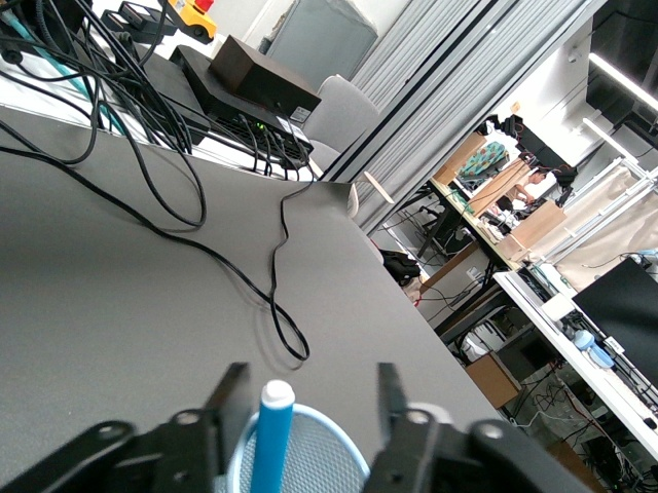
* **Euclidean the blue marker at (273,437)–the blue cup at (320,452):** 11.1 cm
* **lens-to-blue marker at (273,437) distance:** 13.6 cm
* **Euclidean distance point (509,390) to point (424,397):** 236.8 cm
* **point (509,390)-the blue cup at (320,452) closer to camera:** the blue cup at (320,452)
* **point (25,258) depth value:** 27.4 cm
